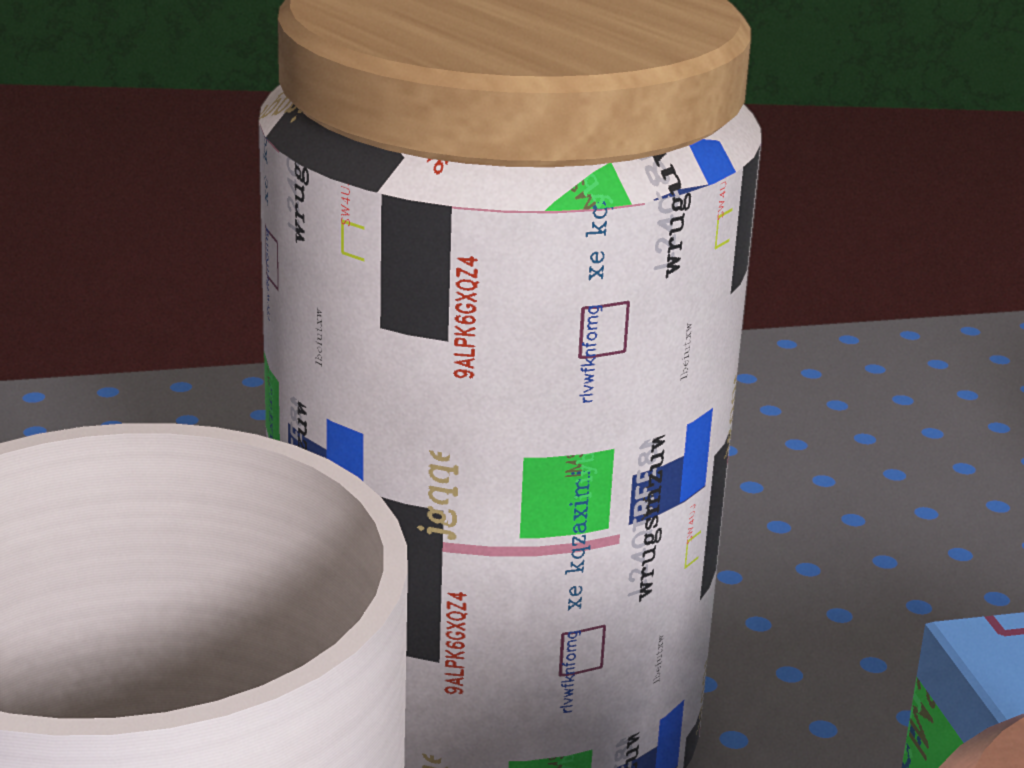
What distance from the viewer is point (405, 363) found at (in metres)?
0.31

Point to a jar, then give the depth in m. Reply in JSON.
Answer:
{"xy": [521, 344], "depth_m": 0.309}

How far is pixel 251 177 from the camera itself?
2.55 m

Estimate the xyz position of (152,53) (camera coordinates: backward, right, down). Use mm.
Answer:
(-2842, -534, -491)

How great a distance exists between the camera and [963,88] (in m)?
2.91

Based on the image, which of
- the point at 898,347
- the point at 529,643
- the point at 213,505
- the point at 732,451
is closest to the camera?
the point at 213,505

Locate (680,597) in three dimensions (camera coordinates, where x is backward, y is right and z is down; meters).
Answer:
(-0.350, 0.031, 0.039)

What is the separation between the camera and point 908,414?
1.742 ft

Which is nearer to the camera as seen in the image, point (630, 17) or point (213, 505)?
point (213, 505)

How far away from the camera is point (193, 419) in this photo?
20.16 inches

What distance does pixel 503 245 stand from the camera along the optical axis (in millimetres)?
301

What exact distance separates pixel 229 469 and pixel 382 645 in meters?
0.05

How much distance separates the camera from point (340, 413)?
325 mm

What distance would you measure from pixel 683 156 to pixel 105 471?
0.349 feet

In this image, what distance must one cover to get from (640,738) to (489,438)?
0.07 meters

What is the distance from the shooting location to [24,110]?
2755 millimetres

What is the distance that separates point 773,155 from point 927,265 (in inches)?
15.95

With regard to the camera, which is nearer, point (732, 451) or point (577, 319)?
point (577, 319)
